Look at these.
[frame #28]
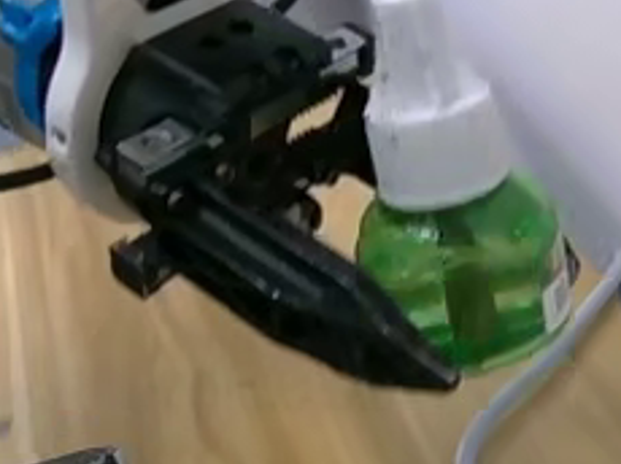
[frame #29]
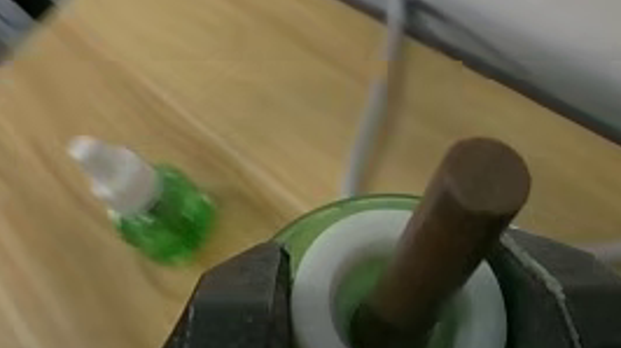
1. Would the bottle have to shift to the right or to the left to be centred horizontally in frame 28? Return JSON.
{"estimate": "left"}
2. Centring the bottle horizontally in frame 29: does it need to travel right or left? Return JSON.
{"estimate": "right"}
